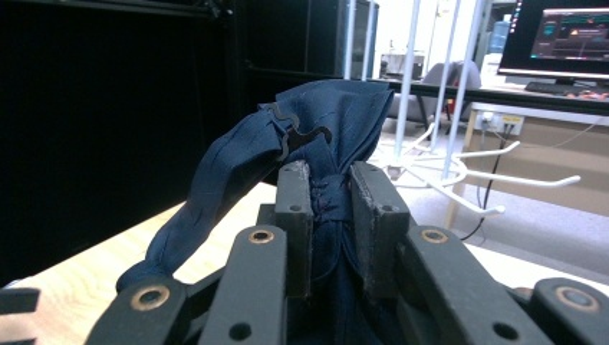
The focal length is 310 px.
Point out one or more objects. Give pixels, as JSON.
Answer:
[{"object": "dark blue fabric strap", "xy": [316, 135]}]

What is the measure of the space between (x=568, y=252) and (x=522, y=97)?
1.084 meters

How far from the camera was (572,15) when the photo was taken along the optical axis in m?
1.347

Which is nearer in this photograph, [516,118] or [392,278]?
[392,278]

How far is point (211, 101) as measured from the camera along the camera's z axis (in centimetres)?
143.8

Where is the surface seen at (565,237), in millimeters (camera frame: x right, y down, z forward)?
(1368, 344, 1620)

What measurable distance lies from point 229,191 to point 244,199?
48.1cm

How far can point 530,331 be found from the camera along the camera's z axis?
0.153 feet

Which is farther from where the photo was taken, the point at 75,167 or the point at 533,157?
the point at 533,157

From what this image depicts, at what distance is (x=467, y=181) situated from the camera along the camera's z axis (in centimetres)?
142.9

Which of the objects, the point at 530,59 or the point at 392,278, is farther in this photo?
the point at 530,59

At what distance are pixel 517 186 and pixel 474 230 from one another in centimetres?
39.1

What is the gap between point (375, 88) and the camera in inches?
5.02

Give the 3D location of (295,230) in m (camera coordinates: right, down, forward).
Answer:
(-0.002, 0.014, 0.076)

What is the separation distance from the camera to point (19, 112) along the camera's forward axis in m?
0.879

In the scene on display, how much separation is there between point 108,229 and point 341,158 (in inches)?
52.38

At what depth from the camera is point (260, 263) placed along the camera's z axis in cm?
6.1

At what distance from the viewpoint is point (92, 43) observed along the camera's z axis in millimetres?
992
